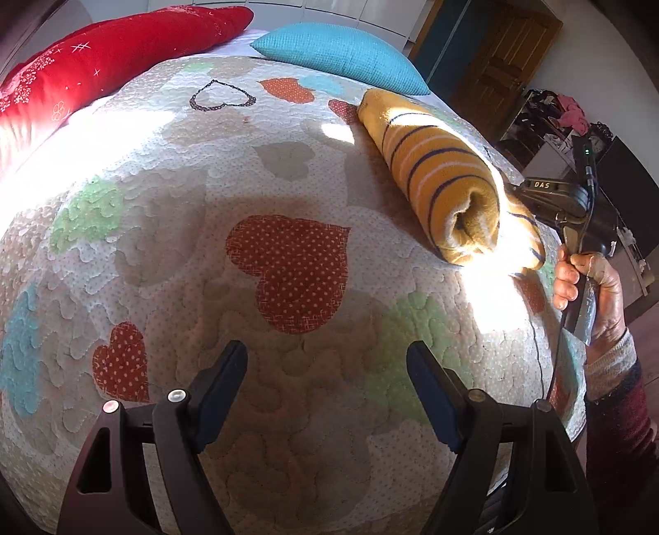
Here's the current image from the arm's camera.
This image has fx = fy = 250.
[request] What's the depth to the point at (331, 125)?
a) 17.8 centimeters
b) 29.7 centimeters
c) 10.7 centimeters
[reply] b
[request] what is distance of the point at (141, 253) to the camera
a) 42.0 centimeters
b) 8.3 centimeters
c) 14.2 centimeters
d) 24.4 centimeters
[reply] c
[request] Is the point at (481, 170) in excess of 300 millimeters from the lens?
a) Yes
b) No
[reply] b
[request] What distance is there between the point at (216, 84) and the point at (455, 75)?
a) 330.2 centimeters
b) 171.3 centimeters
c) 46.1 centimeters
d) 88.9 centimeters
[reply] a
